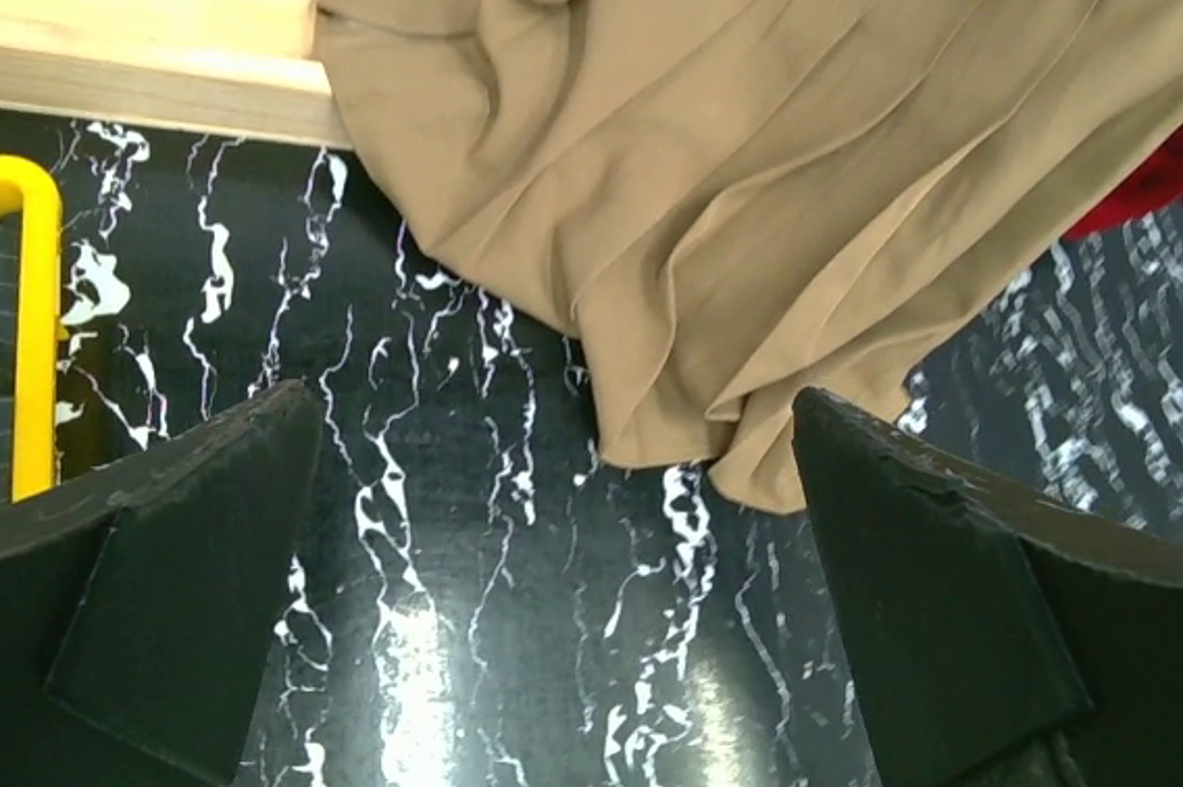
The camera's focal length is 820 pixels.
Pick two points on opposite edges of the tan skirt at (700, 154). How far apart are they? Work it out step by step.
Real span ≈ 35.5 cm
Edges: (361, 154), (1144, 154)
Span in the image = 1144 − 361 = 783 px
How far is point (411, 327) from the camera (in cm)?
42.8
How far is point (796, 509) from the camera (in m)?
0.46
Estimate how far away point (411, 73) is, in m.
0.42
